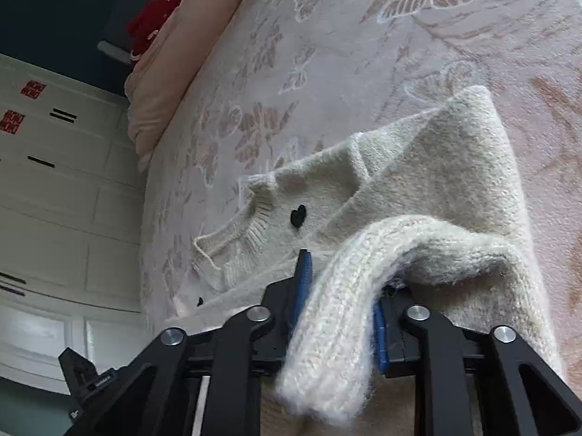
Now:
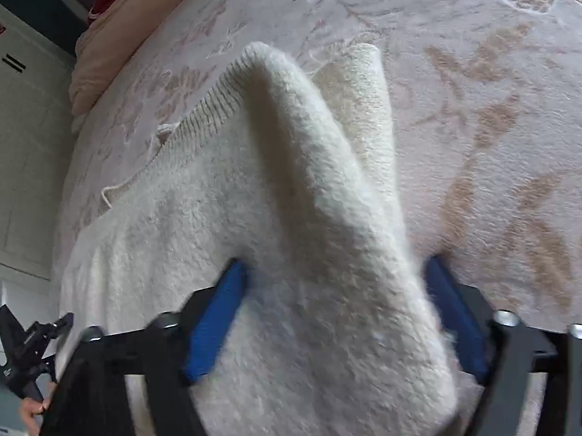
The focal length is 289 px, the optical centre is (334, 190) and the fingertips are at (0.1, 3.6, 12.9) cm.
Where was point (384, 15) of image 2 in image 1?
[473, 38]
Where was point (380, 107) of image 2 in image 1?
[510, 168]
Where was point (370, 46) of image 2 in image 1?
[481, 89]
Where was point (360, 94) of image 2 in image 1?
[490, 155]
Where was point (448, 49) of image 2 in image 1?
[553, 80]
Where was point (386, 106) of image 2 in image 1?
[514, 163]
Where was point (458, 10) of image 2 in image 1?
[548, 27]
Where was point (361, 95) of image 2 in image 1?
[492, 156]
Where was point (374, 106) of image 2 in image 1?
[505, 167]
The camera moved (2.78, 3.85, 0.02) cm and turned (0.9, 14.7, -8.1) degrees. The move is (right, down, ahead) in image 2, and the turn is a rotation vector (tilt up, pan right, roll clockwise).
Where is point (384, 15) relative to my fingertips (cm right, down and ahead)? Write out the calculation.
In image 1: (473, 38)
Lens distortion: too large to triangulate
Depth ≈ 18.2 cm
Right of the camera ≈ 3.7 cm
Down from the camera ≈ -12.8 cm
Offset = (right, down, depth) - fingertips = (3.7, -12.8, 18.2) - (0.1, 3.6, 12.9) = (3.6, -16.4, 5.3) cm
Between the fingers? no
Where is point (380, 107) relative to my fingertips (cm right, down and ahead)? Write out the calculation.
In image 1: (510, 168)
Lens distortion: significant, but it mostly cancels in the depth
Corrected for the turn = (510, 168) rotated by (-0.9, -14.7, 8.1) degrees = (421, 192)
Shift in y = 192 - 107 = 85 px
Pixels from centre = 192 - 190 = 2 px
Depth = (focal length · move down - pixels from centre · move ahead) / shift = (289 · 3.85 - 2 · 0.02) / 85 = (1112.65 - 0.04) / 85 = 1112.61 / 85 = 13.1 cm
Right of the camera = (x - centre x) · depth / focal length = (380 - 334) · 13.1 / 289 = 2.1 cm
Down from the camera = (y - centre y) · depth / focal length = (107 - 190) · 13.1 / 289 = -3.8 cm
Offset = (right, down, depth) - fingertips = (2.1, -3.8, 13.1) - (0.1, 3.6, 12.9) = (2.0, -7.4, 0.2) cm
Between the fingers? no
